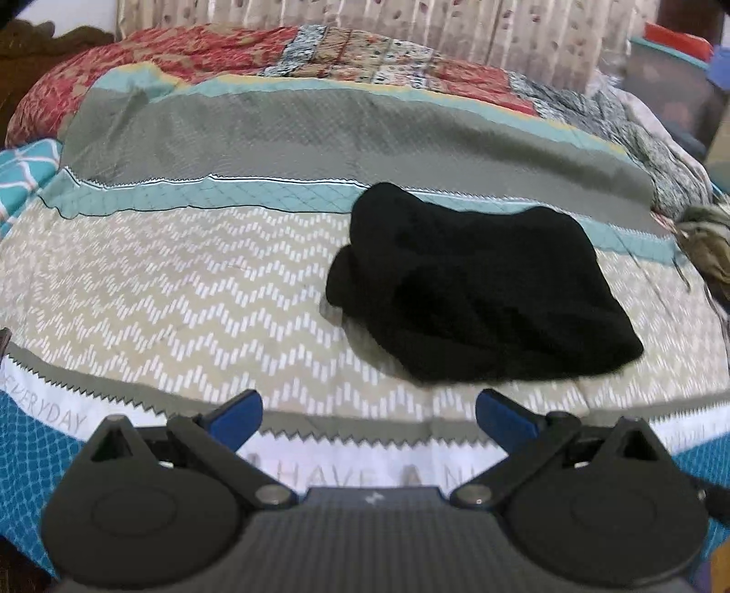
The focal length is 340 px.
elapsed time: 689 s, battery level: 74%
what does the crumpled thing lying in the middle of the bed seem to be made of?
it looks like it's made of soft fabric.

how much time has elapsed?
689 seconds have elapsed.

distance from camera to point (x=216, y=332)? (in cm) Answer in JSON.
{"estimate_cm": 25.9}

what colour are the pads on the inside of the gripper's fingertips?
dark blue

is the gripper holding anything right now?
no, its fingers are open and there's nothing between them.

